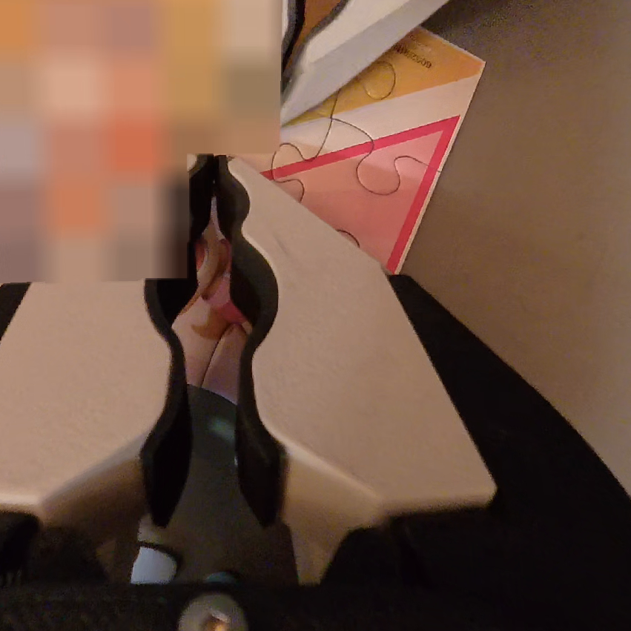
How much distance separates the camera from the spot at 85,386? Answer in cm.
7.5cm
Estimate the camera's range to the grey table at 629,130. Answer in cm.
18.7cm
So how far away from us is the spot at 223,278 in this picture? Answer in cm.
14.8cm
What's the range from the camera to the spot at 451,391? Answer in cm.
8.3cm
Estimate the camera's range to the spot at 283,247. Answer in cm.
10.3cm
I'm trying to figure out if the spot at 110,560 or the spot at 446,63 is closer to the camera. Which?
the spot at 110,560
In this image, is the spot at 431,367 over 20cm away from the camera?
no
Distance from the grey table at 629,130 to the spot at 85,386? Answer in cm.
17.7cm
